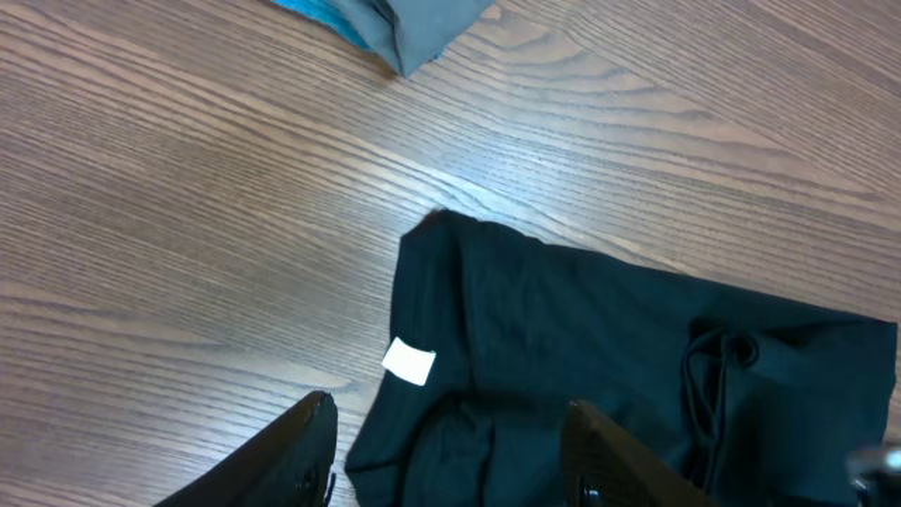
> Sweeping your eyes across from the right edge, would the shirt at pixel 606,351 be seen before or after the midpoint?
before
> Rotate the picture 90 degrees clockwise: which edge, bottom or top, is the shirt at pixel 606,351 now closer to?
bottom
